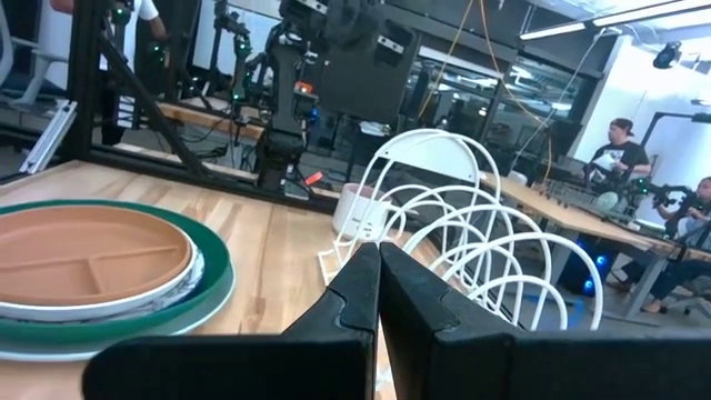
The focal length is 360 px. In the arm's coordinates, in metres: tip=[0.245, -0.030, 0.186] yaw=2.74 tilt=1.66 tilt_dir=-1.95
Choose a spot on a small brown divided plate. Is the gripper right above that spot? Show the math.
Small brown divided plate: at (82, 255)
Spot straight below the gripper: below the image
Gap right in the image ≈ -0.238 m
Gap up in the image ≈ 0.229 m
Image right, in the arm's axes = (cos(yaw), sin(yaw)) = (cos(2.74), sin(2.74)) = (-0.920, 0.391)
Image up, in the arm's axes = (-sin(yaw), cos(yaw)) = (-0.391, -0.920)
Move = gap right × image right + gap up × image up = -0.238 × (-0.920, 0.391) + 0.229 × (-0.391, -0.920) = (0.129, -0.304) m
New position = tip + move = (0.245, -0.030) + (0.129, -0.304) = (0.374, -0.334) m
Distance to move = √(0.129² + (-0.304)²) = 0.330 m
Lined up (within 0.02 m)? 0.330 ≥ 0.02, so no
